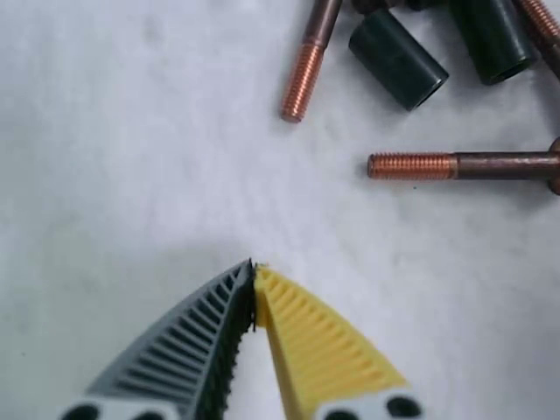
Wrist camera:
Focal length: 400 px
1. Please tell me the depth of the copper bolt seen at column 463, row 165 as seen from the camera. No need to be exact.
13cm
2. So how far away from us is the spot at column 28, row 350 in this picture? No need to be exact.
13cm
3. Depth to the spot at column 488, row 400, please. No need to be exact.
13cm
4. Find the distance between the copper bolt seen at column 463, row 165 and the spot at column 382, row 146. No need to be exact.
3cm
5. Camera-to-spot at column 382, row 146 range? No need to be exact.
14cm
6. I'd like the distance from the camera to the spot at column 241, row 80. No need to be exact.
14cm
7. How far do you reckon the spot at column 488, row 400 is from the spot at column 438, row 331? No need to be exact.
3cm
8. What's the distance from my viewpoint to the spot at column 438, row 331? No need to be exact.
13cm
